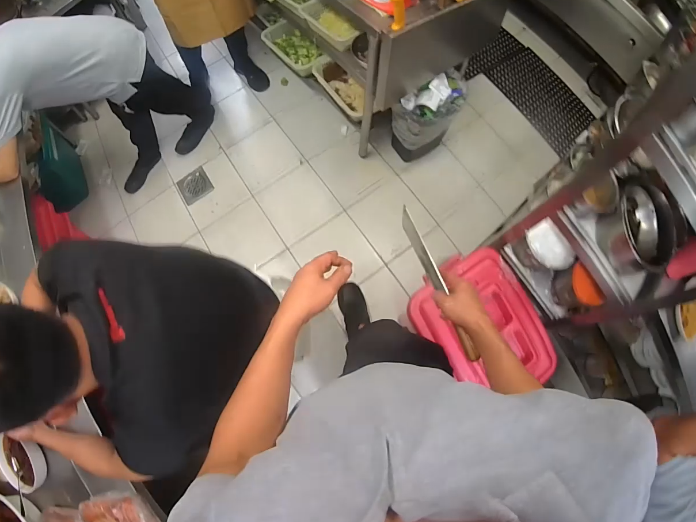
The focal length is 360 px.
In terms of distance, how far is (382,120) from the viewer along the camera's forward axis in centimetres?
138.4

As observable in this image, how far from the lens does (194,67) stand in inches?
57.73

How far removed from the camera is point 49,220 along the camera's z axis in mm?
859

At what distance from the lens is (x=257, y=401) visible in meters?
0.420

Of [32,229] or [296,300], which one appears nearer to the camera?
[296,300]

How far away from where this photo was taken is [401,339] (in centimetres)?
81.8

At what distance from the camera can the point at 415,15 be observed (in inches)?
30.92

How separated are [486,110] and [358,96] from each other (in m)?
0.733

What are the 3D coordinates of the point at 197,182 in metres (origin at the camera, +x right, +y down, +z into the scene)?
(-0.700, -0.356, 1.513)

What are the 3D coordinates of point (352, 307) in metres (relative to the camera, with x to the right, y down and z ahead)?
(0.019, 0.182, 1.390)

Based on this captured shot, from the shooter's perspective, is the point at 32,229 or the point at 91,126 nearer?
the point at 32,229

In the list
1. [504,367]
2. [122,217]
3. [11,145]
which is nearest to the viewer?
[504,367]

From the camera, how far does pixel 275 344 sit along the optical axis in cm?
46.2

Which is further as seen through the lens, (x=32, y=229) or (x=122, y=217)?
(x=122, y=217)

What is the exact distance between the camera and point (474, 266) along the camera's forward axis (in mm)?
902

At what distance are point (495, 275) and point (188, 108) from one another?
1.572 m

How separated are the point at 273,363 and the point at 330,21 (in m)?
1.188

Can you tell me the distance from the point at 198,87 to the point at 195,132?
0.883 ft

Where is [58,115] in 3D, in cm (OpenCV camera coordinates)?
(-154.7, -72.1, 129.9)

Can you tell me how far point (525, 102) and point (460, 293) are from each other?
1.611 m

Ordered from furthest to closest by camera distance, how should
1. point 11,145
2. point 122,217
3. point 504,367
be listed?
point 122,217 > point 11,145 > point 504,367

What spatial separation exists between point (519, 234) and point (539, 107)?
1270 mm

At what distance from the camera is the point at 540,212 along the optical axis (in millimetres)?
731
